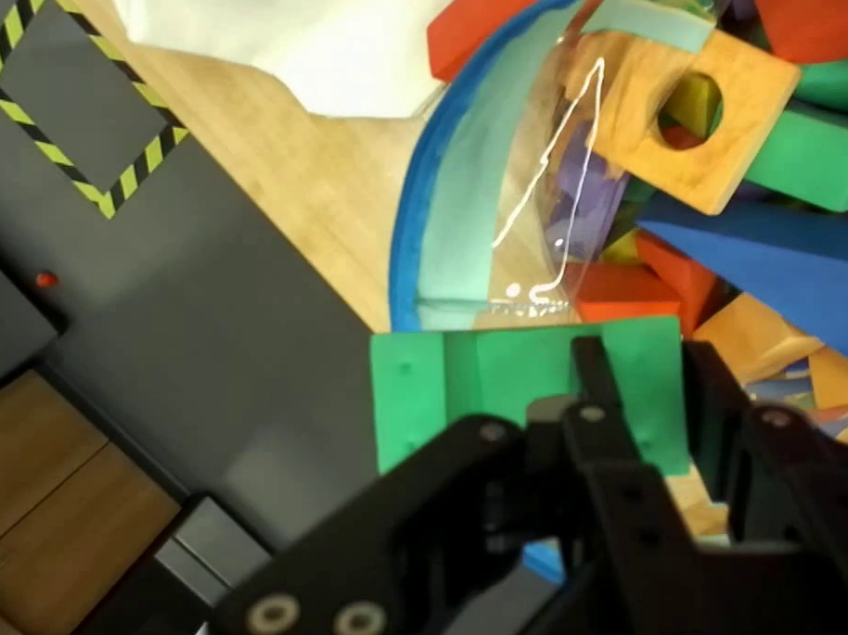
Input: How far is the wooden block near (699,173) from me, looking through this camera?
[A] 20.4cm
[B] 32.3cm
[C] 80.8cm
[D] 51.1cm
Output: B
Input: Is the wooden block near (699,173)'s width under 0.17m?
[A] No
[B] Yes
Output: B
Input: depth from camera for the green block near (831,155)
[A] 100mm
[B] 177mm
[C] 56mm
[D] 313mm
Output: D
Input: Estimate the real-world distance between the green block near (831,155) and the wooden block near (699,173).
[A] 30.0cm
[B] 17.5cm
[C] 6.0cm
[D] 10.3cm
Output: C
